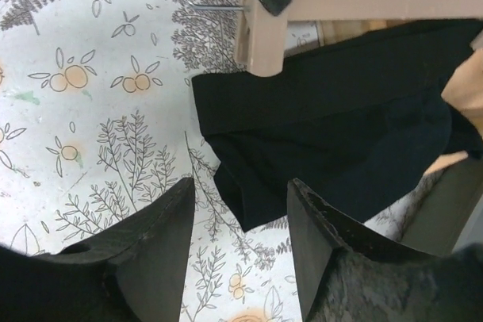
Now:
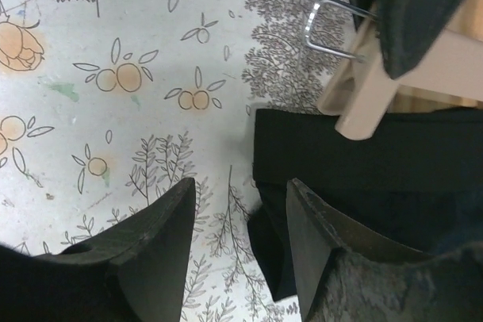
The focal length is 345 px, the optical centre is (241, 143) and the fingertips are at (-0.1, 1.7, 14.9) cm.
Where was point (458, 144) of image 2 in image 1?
[375, 63]
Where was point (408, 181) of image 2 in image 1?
[336, 105]
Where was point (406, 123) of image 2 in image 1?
[318, 56]
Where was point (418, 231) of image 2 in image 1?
[355, 145]
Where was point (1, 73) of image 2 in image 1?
out of view
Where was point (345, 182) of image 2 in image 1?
[280, 118]
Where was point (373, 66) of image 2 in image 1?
[255, 10]
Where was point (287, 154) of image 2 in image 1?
[225, 107]
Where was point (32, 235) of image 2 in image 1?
[30, 217]
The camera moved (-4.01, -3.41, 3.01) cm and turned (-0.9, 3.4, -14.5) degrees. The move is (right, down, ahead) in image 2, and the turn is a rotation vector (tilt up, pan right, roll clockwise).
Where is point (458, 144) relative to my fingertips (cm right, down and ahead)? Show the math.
Match in image 1: (375, 63)
Lens distortion: small
Without the rotation = (375, 63) rotated by (0.9, -3.4, 14.5) degrees = (368, 92)
Parallax in x = 368 - 458 = -90 px
Pixels from centre = 368 - 241 = 127 px
Depth = (focal length * move right - pixels from centre * move ahead) / parallax = (345 * (-4.01) - 127 * 3.01) / (-90) = (-1383.45 - 382.27) / (-90) = -1765.72 / (-90) = 19.6 cm
Right of the camera ≈ 12.5 cm
Down from the camera ≈ 0.1 cm
From the fingertips = (right, down, depth) - fingertips = (12.5, 0.1, 19.6) - (-0.1, 1.7, 14.9) = (12.6, -1.6, 4.7) cm
Would closing now pinch that exact spot? no
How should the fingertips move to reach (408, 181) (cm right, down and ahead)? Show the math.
Match in image 1: (336, 105)
Lens distortion: small
Without the rotation = (336, 105) rotated by (0.9, -3.4, 14.5) degrees = (322, 122)
Parallax in x = 322 - 408 = -86 px
Pixels from centre = 322 - 241 = 81 px
Depth = (focal length * move right - pixels from centre * move ahead) / parallax = (345 * (-4.01) - 81 * 3.01) / (-86) = (-1383.45 - 243.81) / (-86) = -1627.26 / (-86) = 18.9 cm
Right of the camera = (x - centre x) * depth / focal length = (408 - 241) * 18.9 / 345 = 9.1 cm
Down from the camera = (y - centre y) * depth / focal length = (181 - 143) * 18.9 / 345 = 2.1 cm
From the fingertips = (right, down, depth) - fingertips = (9.1, 2.1, 18.9) - (-0.1, 1.7, 14.9) = (9.2, 0.4, 4.0) cm
Would closing now pinch that exact spot? no
